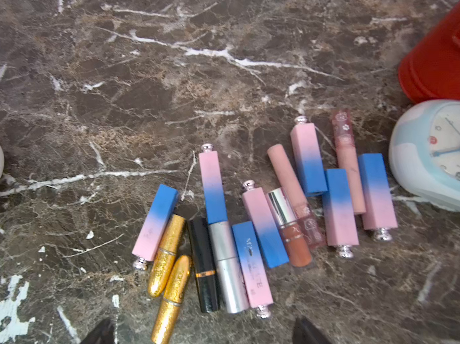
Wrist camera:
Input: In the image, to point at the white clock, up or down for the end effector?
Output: Up
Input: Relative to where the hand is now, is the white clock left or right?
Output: Right
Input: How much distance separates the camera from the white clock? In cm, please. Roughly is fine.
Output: Around 21cm
